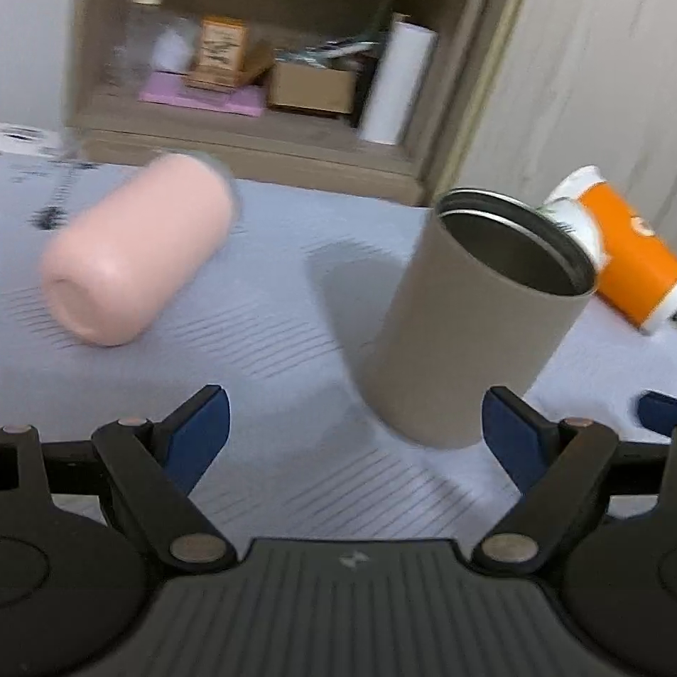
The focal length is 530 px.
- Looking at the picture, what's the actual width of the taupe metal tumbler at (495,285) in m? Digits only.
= 0.070
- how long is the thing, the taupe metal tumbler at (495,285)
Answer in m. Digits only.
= 0.118
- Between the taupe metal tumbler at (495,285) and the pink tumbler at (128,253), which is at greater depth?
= pink tumbler
